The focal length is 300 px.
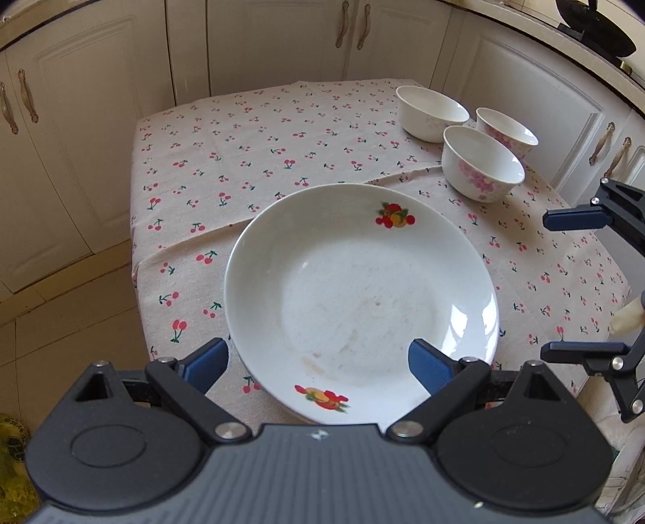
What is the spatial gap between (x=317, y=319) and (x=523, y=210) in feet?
1.023

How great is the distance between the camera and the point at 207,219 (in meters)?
0.260

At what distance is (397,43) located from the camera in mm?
685

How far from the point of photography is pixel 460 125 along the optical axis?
1.095 ft

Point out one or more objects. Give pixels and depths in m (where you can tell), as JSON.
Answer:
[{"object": "tiled floor", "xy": [61, 343]}, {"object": "cherry-print tablecloth", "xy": [282, 153], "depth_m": 0.326}]

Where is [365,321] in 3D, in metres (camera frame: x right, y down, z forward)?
(0.032, 0.035, 0.207)

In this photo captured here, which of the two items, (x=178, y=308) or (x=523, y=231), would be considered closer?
(x=178, y=308)

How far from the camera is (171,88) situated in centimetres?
52.9

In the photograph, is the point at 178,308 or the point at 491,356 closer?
the point at 491,356

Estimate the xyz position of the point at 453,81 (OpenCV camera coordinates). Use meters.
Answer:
(0.452, -0.641, 0.794)

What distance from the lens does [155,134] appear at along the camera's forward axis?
0.339 meters

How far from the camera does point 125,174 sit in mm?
627

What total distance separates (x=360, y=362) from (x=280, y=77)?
28.74 inches

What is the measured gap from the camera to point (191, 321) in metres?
0.202

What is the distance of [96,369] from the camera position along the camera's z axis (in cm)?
7.7

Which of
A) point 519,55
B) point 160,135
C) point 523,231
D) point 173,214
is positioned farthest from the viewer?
point 519,55

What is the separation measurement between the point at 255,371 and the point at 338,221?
139 millimetres

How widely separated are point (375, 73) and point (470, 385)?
935mm
